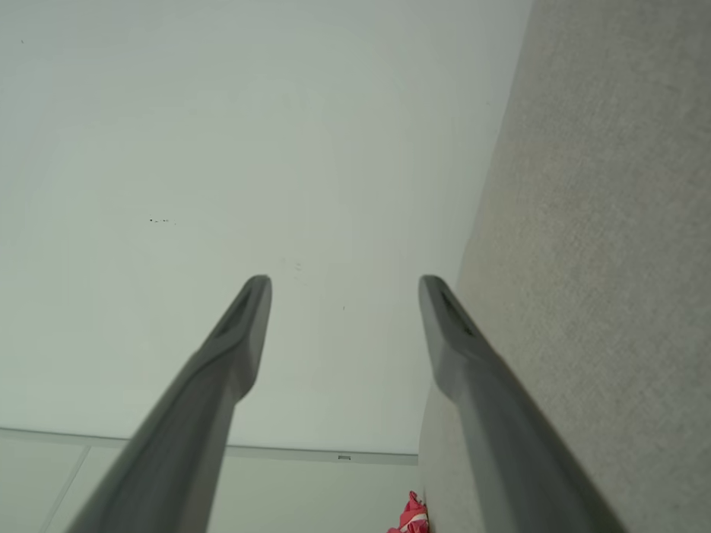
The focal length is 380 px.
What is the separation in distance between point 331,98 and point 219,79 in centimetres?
16.2

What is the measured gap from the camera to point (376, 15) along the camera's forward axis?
468 millimetres

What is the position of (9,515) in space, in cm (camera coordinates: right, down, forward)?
(-81.4, 58.8, 79.6)

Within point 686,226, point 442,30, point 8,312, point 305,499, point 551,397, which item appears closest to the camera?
point 686,226

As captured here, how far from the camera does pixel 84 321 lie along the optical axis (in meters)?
0.814

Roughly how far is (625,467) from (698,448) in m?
0.044

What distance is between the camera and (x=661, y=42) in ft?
0.545

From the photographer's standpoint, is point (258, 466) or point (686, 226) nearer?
point (686, 226)

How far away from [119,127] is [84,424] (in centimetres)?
98.3

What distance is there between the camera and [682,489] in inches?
5.93

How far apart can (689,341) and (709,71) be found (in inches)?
4.24

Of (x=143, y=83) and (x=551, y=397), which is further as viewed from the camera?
(x=143, y=83)

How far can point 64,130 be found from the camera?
56.2cm

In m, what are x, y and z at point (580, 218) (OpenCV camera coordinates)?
(0.133, -0.028, 0.221)

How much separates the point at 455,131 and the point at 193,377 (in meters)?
0.556

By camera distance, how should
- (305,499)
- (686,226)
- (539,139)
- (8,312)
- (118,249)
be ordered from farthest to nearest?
1. (305,499)
2. (8,312)
3. (118,249)
4. (539,139)
5. (686,226)

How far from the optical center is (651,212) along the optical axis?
0.561 feet

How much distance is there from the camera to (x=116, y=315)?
799 mm

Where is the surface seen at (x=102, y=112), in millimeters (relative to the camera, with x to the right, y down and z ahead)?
(-388, -236, 546)

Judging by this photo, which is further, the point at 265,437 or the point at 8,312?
the point at 265,437

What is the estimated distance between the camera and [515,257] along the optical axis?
30.7 cm

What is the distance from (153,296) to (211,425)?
0.803 meters

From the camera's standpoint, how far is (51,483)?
34.22 inches
